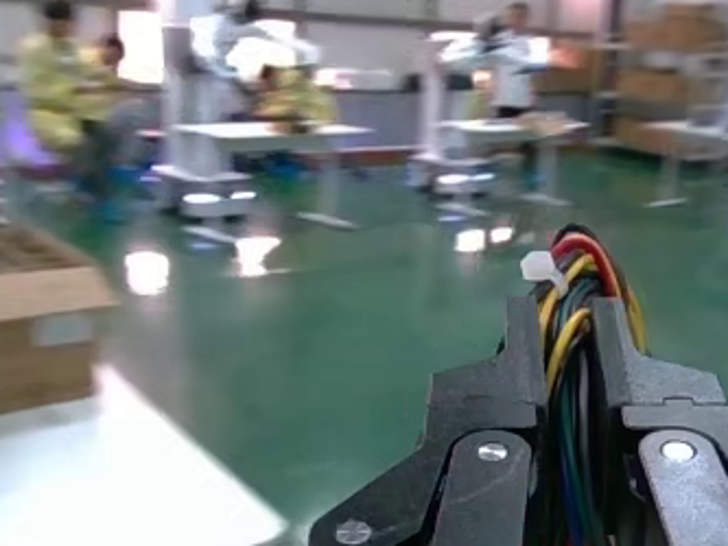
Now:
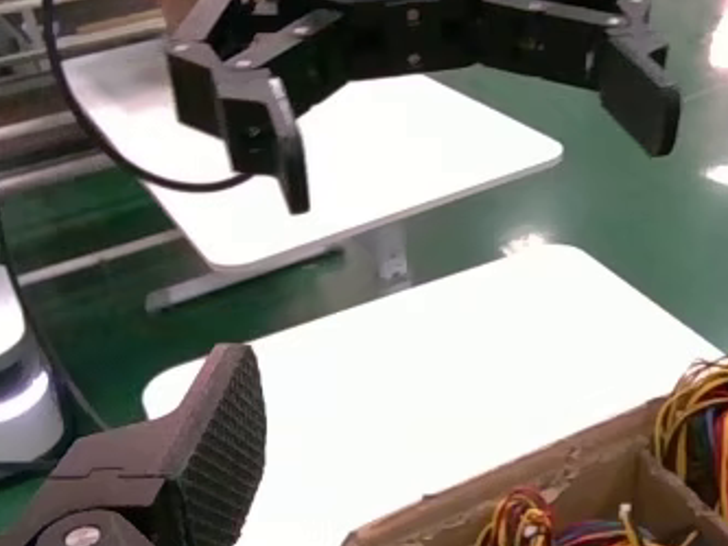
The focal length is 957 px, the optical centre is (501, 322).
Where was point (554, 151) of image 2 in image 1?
[272, 531]
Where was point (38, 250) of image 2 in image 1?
out of view
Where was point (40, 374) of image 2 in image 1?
out of view
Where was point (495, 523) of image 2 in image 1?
out of view
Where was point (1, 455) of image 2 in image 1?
out of view
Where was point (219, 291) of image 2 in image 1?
out of view
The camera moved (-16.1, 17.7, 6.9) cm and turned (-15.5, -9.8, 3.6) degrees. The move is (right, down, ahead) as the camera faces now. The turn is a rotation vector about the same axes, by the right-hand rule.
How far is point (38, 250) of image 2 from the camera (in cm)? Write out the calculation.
Same point in image 1: out of view, so can't triangulate
Depth by eye: about 261.7 cm
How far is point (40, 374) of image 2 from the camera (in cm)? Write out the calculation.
Same point in image 1: out of view, so can't triangulate
Depth by eye: about 189.8 cm
